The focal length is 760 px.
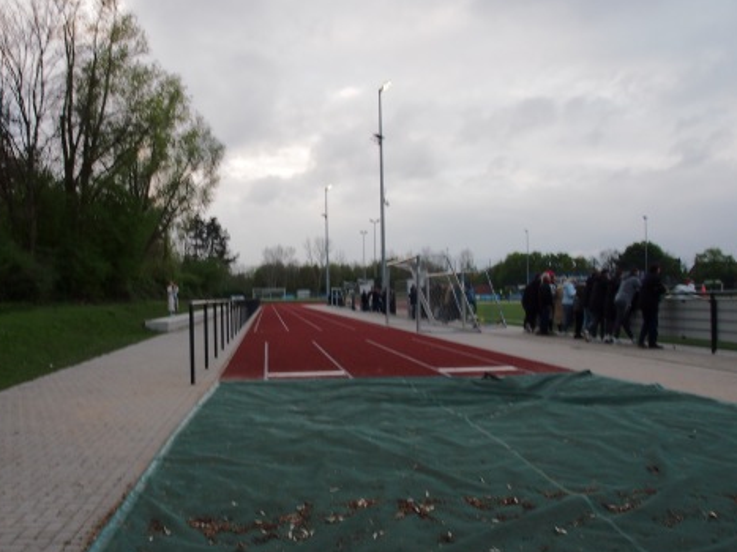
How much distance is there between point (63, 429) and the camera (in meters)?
8.08

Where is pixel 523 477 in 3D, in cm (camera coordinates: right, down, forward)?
(114, 149, 560)

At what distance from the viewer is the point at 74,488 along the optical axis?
5.65 meters

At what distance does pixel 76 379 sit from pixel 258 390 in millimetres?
4160

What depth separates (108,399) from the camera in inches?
407

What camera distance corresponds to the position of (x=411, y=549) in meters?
4.12

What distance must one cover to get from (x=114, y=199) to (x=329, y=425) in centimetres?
3361

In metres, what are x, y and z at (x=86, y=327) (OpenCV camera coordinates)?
(-9.11, 1.66, 24.22)

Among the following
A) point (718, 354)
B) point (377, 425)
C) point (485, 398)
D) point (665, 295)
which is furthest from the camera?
point (665, 295)

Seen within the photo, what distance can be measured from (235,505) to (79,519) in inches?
39.6

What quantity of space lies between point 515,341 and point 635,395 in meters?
11.0

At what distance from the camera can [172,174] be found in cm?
4444

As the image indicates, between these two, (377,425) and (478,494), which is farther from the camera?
(377,425)

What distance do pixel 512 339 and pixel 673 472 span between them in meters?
15.3

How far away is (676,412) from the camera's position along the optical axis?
323 inches

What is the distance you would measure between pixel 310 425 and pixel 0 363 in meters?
8.94

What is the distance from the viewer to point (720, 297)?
16351mm

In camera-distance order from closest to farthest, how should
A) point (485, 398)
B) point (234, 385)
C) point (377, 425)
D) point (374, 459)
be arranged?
point (374, 459)
point (377, 425)
point (485, 398)
point (234, 385)

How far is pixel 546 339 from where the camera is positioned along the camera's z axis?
20533mm

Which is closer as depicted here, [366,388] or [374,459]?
[374,459]

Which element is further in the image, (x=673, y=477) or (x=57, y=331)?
(x=57, y=331)

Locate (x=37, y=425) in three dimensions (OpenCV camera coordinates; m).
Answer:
(-3.71, 1.67, 8.37)

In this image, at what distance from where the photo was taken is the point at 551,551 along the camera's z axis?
13.3 feet
